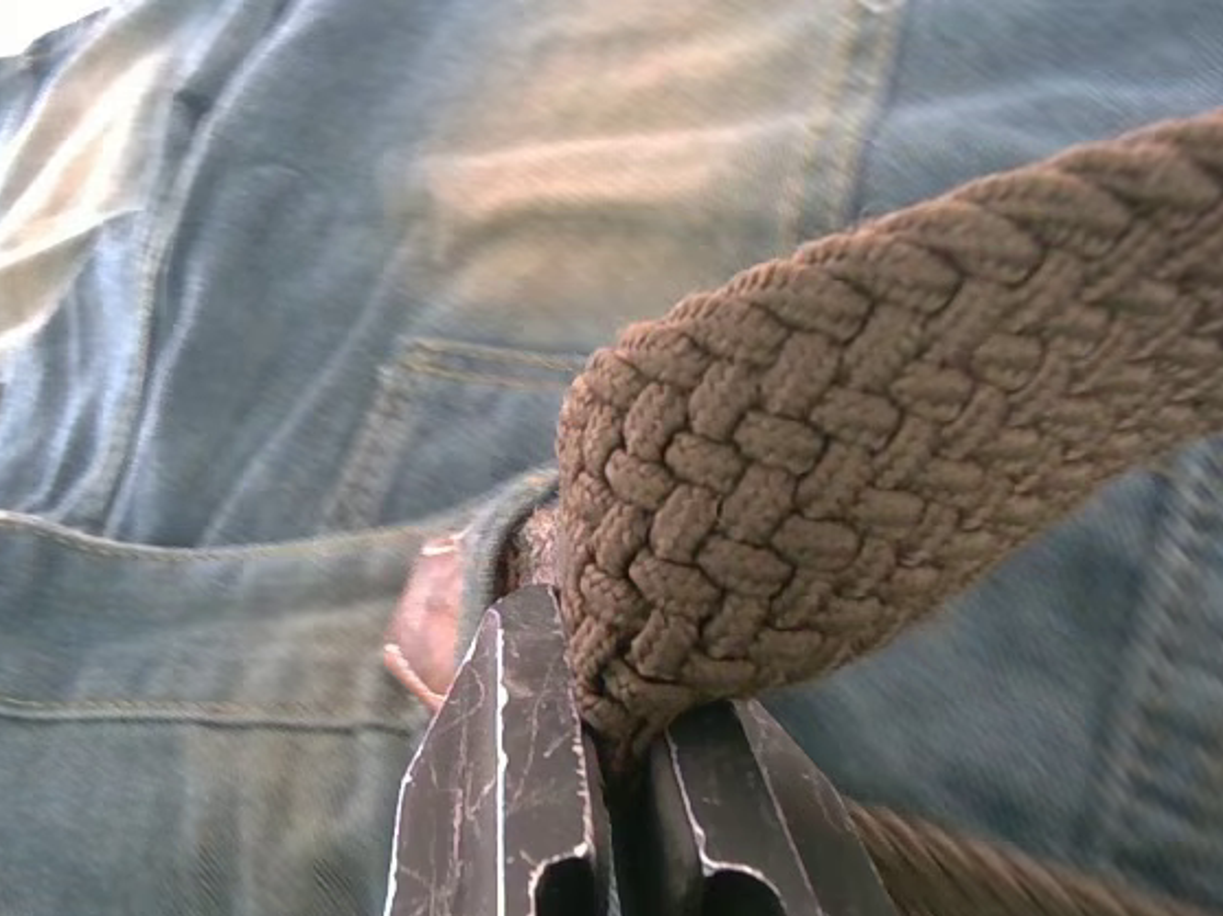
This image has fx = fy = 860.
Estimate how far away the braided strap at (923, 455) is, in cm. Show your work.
Actual size ≈ 2.7 cm
Opposite edges: (829, 240), (975, 575)
Apparent size = √((975 - 829)² + (575 - 240)²) = 365 px
Distance from the camera = focal length · actual size / apparent size = 860 · 2.7 / 365 = 6.4 cm
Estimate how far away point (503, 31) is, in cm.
23.5
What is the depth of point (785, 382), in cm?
6.0
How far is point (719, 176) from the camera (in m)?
0.18
